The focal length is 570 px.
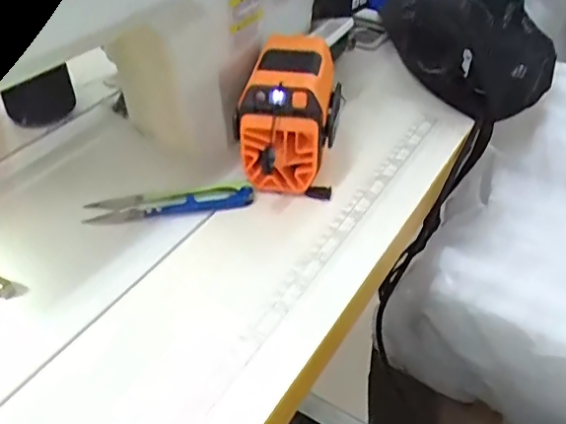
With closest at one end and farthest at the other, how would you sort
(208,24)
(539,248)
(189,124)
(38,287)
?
1. (38,287)
2. (208,24)
3. (189,124)
4. (539,248)

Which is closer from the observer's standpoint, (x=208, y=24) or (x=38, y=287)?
(x=38, y=287)

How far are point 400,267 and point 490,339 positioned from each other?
0.539ft

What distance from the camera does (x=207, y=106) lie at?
437 millimetres

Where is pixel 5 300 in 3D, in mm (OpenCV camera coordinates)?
(-169, 54, 348)

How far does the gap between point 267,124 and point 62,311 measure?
0.584 feet

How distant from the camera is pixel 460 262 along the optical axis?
0.47 m

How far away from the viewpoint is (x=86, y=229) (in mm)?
398

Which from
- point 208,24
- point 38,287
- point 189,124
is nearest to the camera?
point 38,287

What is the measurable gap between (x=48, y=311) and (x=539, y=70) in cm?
40.6

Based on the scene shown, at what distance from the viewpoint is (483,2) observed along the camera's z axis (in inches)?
17.20

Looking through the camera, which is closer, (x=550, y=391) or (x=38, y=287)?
(x=38, y=287)

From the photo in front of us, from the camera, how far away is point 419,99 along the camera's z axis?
51.5cm

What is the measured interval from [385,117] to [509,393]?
0.27 m

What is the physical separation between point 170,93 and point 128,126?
83mm

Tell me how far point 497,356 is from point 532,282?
6.9 cm

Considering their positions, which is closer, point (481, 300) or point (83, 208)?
point (83, 208)

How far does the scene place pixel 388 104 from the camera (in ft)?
1.74

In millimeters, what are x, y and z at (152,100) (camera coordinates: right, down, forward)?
(-102, -87, 446)

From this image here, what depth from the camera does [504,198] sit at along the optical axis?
51.6cm

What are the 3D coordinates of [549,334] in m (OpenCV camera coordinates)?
(0.205, 0.094, 0.439)

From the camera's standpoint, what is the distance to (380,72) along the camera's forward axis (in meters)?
0.54

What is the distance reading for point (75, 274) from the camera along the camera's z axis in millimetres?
373
